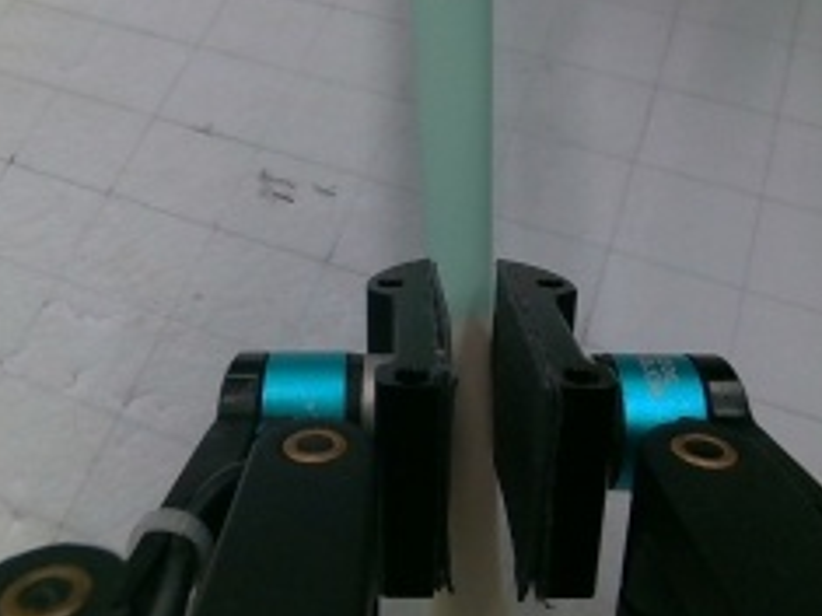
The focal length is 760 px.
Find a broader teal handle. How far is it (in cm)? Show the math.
Location: (438, 43)
Edge pixels: (419, 97), (492, 94)
Apparent size = √((492 − 419)² + (97 − 94)²) = 73 px
Actual size ≈ 1.0 cm
Distance = focal length × actual size / apparent size = 760 × 1.0 / 73 = 10.4 cm
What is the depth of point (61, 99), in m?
0.159
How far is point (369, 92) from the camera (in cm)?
15.5
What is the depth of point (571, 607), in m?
0.098
